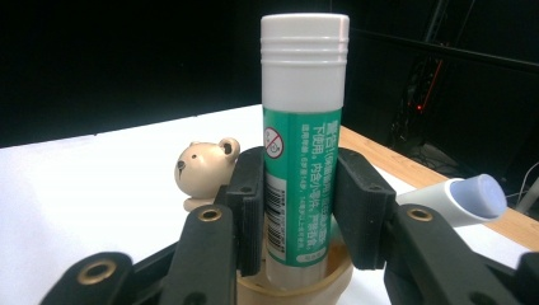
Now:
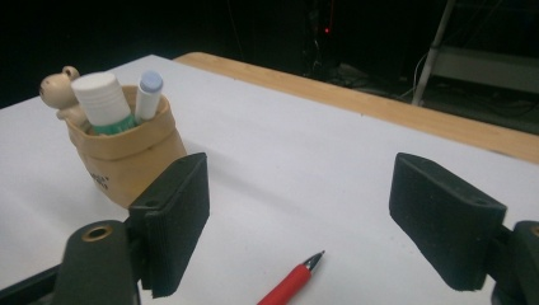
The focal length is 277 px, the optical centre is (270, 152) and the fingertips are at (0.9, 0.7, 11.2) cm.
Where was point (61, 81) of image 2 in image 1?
[213, 158]
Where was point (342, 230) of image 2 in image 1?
out of view
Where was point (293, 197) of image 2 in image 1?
out of view
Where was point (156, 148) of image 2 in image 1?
out of view
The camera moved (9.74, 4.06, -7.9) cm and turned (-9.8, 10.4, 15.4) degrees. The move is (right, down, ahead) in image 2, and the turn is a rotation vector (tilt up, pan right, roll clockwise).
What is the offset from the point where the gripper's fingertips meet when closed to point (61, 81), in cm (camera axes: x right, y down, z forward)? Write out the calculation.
Same point in image 1: (213, 158)
Lens distortion: small
With the camera's turn undone = (213, 158) rotated by (9.8, -10.4, -15.4) degrees = (155, 133)
Disparity in x = 155 - 61 = 94 px
Pixels from centre = 155 - 270 = -115 px
Depth = (focal length * move right - pixels from centre * move ahead) / disparity = (277 * 9.74 - (-115) * (-7.9)) / 94 = (2697.98 - 908.5) / 94 = 1789.48 / 94 = 19.0 cm
Right of the camera ~ -14.5 cm
Down from the camera ~ -4.9 cm
From the fingertips = (right, down, depth) - fingertips = (-14.5, -4.9, 19.0) - (0.9, 0.7, 11.2) = (-15.4, -5.6, 7.8) cm
Between the fingers? no
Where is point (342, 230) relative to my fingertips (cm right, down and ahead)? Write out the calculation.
Same point in image 1: out of view, so can't triangulate
Depth by eye ~ 20.9 cm
Right of the camera = (x - centre x) * depth / focal length = (342 - 270) * 20.9 / 277 = 5.4 cm
Down from the camera = (y - centre y) * depth / focal length = (230 - 152) * 20.9 / 277 = 5.9 cm
From the fingertips = (right, down, depth) - fingertips = (5.4, 5.9, 20.9) - (0.9, 0.7, 11.2) = (4.5, 5.2, 9.7) cm
Between the fingers? no
